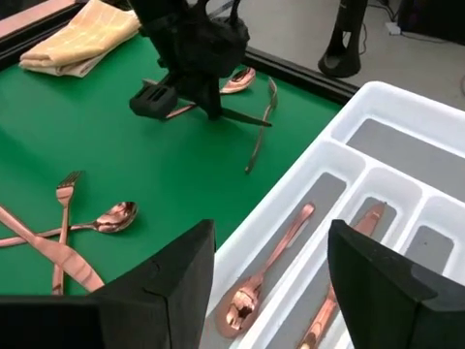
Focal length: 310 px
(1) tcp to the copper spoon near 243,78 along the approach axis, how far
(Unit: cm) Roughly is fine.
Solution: 41 centimetres
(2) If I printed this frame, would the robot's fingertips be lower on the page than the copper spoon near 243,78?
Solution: yes
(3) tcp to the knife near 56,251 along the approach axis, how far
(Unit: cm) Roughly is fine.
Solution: 18 centimetres
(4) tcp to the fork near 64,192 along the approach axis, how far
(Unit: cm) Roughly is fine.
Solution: 23 centimetres
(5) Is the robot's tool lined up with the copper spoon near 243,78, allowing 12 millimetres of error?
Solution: no
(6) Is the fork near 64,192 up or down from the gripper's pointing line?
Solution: down
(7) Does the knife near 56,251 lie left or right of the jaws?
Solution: left
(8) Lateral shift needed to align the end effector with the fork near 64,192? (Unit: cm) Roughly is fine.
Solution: left: 21 centimetres
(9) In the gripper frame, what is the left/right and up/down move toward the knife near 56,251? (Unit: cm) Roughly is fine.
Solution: left: 21 centimetres; down: 14 centimetres
